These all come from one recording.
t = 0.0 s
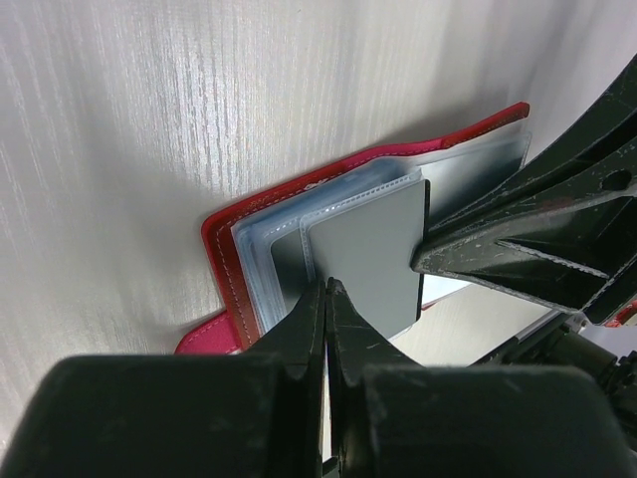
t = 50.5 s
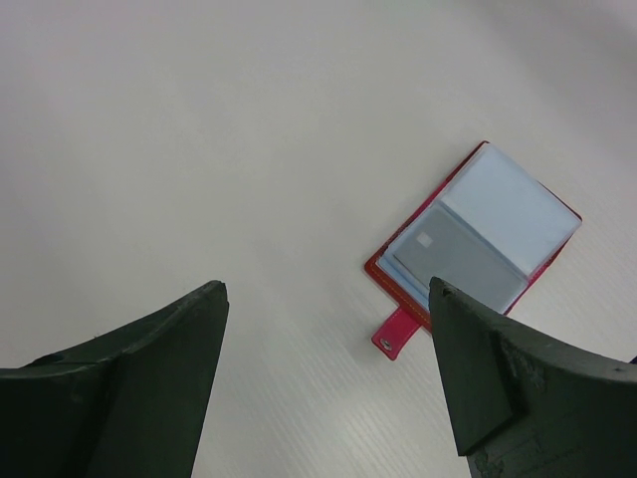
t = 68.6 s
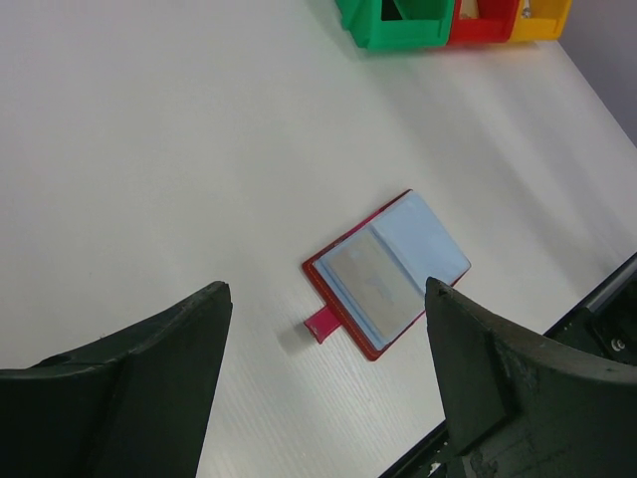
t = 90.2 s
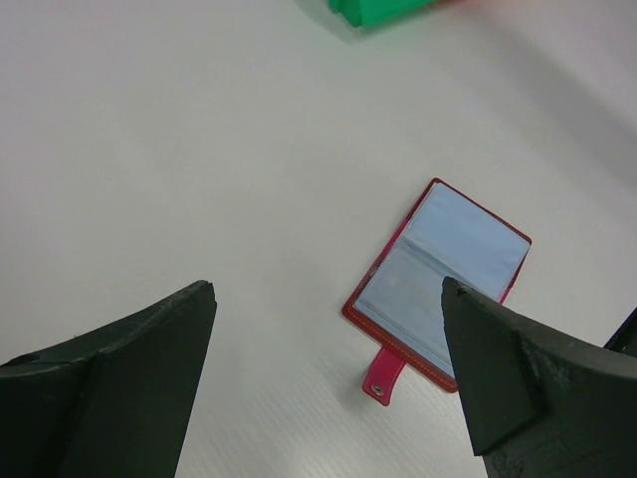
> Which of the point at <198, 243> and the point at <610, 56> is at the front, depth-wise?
The point at <198, 243>
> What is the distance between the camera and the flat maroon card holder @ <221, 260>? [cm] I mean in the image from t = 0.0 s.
13.1 cm
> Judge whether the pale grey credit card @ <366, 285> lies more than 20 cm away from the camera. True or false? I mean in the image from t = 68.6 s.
True
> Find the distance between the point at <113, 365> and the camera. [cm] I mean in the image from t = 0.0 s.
3.4 cm
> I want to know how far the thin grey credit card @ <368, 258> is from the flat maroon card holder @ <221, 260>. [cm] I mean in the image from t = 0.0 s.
6.0 cm
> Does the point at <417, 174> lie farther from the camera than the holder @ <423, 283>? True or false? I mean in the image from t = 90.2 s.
True
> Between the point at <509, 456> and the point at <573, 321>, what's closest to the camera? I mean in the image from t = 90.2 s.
The point at <509, 456>
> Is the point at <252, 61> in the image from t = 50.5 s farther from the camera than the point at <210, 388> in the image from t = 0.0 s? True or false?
True
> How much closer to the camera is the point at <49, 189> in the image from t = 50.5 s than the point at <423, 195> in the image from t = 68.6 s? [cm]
10.3 cm
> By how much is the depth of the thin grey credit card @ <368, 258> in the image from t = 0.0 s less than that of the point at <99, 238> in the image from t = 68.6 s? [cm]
13.3 cm
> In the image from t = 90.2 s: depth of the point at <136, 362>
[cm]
8.9 cm
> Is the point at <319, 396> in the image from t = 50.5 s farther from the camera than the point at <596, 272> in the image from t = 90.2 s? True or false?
False
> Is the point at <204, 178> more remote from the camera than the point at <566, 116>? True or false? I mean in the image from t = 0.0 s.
False
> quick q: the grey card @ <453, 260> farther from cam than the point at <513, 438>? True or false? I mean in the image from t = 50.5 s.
True
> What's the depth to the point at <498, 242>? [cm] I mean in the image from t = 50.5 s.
29.9 cm
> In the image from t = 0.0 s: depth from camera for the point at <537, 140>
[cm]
23.1 cm
